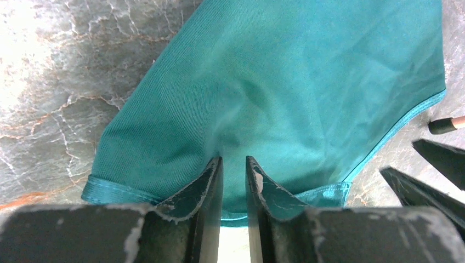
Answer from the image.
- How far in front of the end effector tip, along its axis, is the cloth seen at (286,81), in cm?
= 3.8
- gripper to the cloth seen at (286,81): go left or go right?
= right
